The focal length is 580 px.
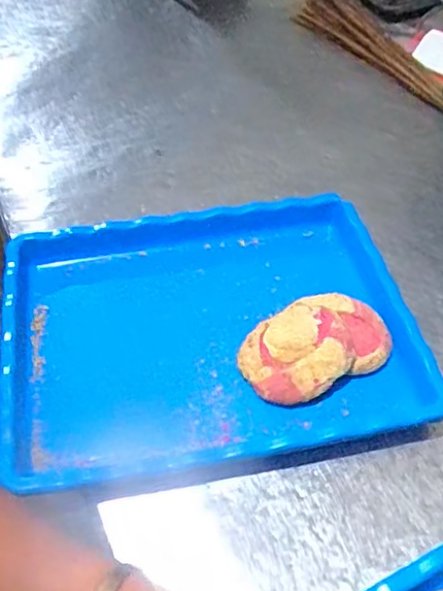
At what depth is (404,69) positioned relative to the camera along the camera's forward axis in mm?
849

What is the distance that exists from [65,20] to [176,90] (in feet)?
0.92

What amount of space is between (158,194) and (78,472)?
0.35 metres

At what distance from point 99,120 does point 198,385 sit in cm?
45.6

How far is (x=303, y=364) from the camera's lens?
510mm

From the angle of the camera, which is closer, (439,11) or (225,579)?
(225,579)

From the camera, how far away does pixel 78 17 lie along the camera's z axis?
94.4cm

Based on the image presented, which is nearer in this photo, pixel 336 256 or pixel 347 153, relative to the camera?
pixel 336 256

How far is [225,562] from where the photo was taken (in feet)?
1.46

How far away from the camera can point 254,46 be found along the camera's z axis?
3.091 ft

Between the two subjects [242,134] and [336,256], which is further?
[242,134]

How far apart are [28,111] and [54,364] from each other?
43.9cm

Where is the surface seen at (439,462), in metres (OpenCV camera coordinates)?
(0.183, 0.140, 0.493)

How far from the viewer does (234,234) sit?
643mm

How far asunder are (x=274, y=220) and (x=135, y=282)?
17.0 cm

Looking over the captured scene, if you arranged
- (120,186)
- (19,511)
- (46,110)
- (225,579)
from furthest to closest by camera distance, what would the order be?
(46,110), (120,186), (225,579), (19,511)

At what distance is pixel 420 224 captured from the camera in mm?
665

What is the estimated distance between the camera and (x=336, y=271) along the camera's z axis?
603 millimetres

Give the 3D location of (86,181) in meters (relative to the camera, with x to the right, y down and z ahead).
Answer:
(-0.169, -0.143, 0.716)

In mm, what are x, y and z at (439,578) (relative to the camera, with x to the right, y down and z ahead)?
(157, 203, 424)

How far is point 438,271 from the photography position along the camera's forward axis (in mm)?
619

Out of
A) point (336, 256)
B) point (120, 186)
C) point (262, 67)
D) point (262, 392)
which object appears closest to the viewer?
point (262, 392)

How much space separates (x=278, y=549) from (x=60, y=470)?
180 millimetres
